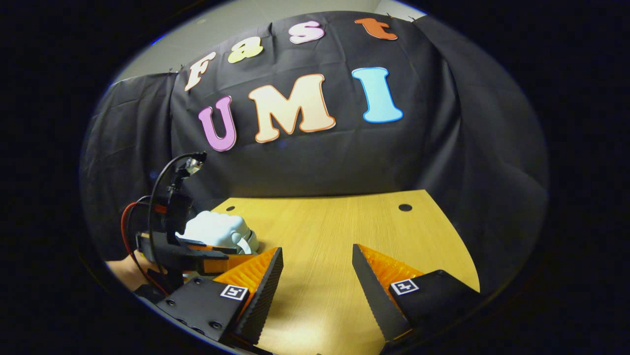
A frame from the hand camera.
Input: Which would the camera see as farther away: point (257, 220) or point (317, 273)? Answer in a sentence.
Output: Point (257, 220) is further.
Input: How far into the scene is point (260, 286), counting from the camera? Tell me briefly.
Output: About 7.9 cm from the camera.
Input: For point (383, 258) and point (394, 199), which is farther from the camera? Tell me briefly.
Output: Point (394, 199), I'd say.
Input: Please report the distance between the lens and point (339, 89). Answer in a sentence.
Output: It's 57.5 cm away.
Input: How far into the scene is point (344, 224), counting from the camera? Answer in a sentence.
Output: Its depth is about 53.5 cm.
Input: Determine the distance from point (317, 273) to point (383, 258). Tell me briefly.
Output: Close to 31.2 cm.
